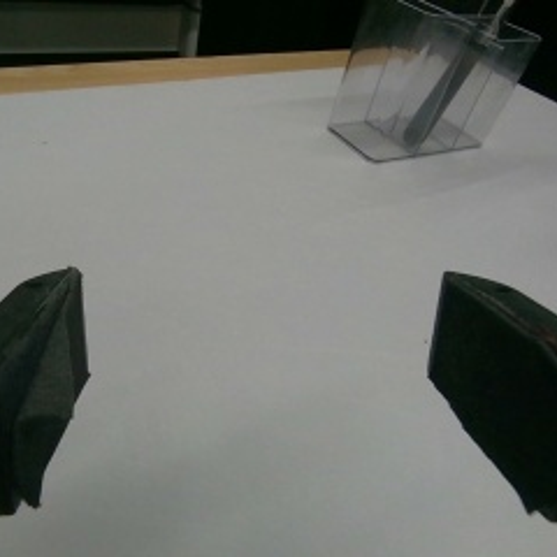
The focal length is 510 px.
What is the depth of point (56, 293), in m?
0.086
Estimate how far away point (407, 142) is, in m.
0.367
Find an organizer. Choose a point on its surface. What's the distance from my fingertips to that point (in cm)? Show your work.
Where the fingertips would meet: at (252, 312), depth ~ 11.4 cm
Organizer: at (430, 80), depth ~ 33.3 cm
Forward = object depth - fingertip depth = 33.3 - 11.4 = 21.9 cm
Right of the fingertips ~ 13.7 cm
Down from the fingertips ~ -14.0 cm
Distance = sqrt(forward**2 + right**2 + down**2) = sqrt(21.9**2 + 13.7**2 + (-14.0)**2) = 29.4 cm
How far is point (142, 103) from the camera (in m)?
0.386
